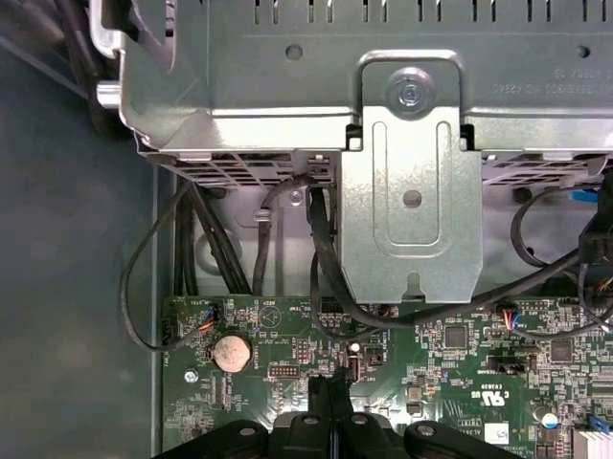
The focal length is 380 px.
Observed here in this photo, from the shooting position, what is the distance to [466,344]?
0.210m

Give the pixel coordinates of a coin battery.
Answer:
[231,353]

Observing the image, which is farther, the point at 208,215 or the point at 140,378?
the point at 208,215

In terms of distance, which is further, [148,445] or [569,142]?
[148,445]

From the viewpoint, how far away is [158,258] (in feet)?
0.694

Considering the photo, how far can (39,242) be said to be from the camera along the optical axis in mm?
123

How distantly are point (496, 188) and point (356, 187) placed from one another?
137mm

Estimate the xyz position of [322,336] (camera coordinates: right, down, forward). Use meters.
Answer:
(0.009, 0.057, 0.212)

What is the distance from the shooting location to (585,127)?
0.433 ft

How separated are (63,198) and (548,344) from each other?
245 millimetres

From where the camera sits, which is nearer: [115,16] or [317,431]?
[115,16]

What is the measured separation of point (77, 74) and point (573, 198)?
0.784 ft

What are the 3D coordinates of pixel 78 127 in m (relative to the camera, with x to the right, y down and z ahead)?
(-0.086, -0.041, 0.142)

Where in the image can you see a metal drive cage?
(412, 191)

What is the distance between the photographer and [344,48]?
0.435 ft

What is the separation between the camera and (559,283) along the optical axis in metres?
0.218

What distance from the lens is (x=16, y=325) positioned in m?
0.114

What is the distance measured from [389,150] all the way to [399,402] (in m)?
0.147

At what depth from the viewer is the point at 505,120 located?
0.432 feet
